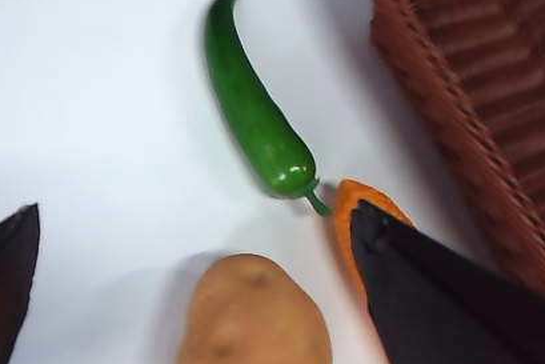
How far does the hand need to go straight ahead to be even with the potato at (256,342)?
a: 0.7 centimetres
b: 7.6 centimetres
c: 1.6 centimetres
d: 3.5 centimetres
b
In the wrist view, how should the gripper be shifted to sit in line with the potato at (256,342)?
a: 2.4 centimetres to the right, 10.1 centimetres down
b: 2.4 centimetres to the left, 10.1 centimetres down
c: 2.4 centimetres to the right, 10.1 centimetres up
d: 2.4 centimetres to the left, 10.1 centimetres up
a
